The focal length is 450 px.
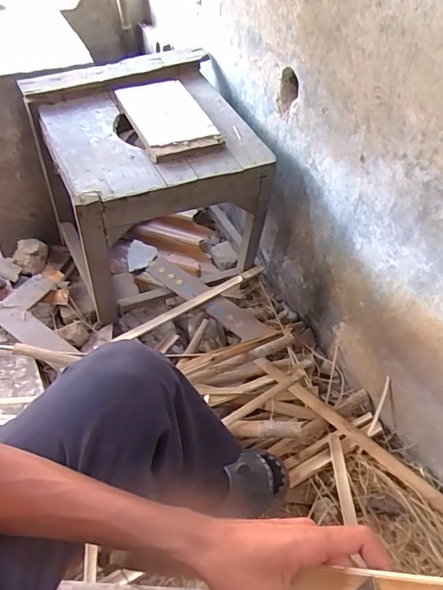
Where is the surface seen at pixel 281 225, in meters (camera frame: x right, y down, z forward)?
(0.151, -0.175, 1.142)

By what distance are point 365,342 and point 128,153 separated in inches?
25.56

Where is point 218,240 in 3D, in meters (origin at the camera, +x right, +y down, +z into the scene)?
(-0.009, -0.170, 1.421)

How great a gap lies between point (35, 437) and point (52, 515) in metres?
0.084

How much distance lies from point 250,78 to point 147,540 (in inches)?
37.48

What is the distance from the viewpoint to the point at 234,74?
1083mm

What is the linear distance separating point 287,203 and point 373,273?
11.93 inches

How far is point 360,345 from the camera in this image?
1027 millimetres

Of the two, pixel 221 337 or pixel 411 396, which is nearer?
pixel 411 396

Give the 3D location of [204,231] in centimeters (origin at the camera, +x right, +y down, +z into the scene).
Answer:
(-5.1, -19.3, 137.7)

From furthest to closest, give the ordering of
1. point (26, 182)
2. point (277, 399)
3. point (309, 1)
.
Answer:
point (26, 182)
point (277, 399)
point (309, 1)

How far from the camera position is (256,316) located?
3.926 feet

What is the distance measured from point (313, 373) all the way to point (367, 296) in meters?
0.272

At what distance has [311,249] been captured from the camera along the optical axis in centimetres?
106.5

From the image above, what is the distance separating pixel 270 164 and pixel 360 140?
0.202 meters

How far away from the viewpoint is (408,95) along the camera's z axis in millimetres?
690

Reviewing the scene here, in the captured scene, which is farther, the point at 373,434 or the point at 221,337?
the point at 221,337

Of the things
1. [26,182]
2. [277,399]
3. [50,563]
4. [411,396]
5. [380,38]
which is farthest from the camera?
[26,182]

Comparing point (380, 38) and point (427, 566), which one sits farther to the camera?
point (427, 566)

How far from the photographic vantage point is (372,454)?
3.185ft

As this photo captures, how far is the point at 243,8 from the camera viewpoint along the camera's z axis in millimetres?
1015

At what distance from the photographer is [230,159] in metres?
0.943

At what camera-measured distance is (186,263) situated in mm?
1330
